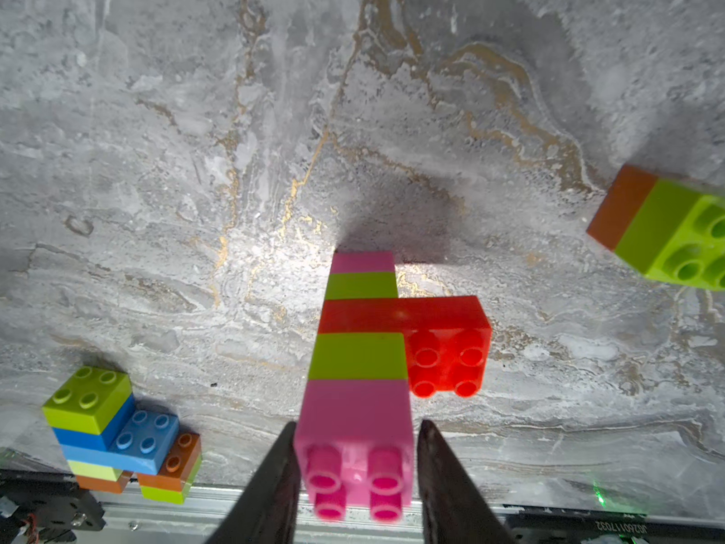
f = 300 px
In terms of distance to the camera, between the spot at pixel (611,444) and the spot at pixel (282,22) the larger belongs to the spot at pixel (611,444).
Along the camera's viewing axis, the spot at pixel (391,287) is 5 inches out.
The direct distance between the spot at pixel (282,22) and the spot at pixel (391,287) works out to 4 inches.
